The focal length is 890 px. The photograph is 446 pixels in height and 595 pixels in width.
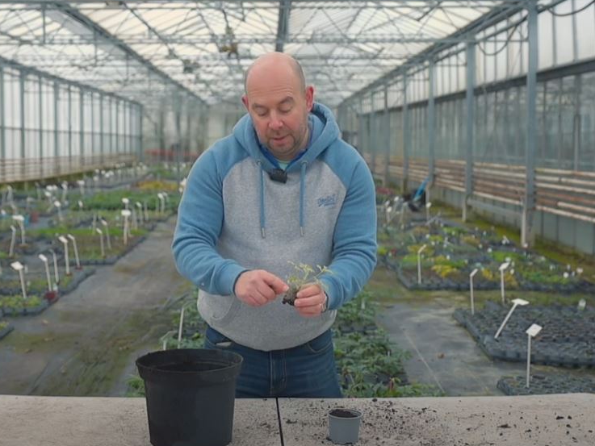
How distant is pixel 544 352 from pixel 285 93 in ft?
17.0

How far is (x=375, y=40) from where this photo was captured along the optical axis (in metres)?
17.5

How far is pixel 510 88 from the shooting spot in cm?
1759

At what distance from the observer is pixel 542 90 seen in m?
15.9

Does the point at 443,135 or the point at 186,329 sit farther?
the point at 443,135

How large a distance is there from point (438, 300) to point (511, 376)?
11.0ft

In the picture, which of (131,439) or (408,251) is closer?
(131,439)

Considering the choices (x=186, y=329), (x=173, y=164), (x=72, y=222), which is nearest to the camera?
(x=186, y=329)

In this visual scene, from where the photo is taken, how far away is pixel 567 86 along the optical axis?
572 inches

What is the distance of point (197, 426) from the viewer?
88.8 inches

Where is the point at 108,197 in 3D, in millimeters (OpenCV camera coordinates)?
(-4555, -603, 21405)

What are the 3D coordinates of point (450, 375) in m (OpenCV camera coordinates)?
(1.13, 1.13, 6.69)

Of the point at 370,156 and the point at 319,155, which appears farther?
the point at 370,156

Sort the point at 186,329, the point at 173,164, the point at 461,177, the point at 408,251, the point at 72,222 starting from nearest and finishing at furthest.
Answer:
1. the point at 186,329
2. the point at 408,251
3. the point at 72,222
4. the point at 461,177
5. the point at 173,164

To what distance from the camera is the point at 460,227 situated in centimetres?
1724

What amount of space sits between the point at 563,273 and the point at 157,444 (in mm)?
9773

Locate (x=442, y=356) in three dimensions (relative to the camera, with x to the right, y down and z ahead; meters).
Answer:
(1.16, 1.08, 7.25)

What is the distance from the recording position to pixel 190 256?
2535 millimetres

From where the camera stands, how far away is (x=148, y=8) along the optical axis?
13318mm

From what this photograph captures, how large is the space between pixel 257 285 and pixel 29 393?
14.1 feet

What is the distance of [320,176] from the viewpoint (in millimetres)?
2661

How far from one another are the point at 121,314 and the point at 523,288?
183 inches

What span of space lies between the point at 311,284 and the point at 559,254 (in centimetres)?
1249
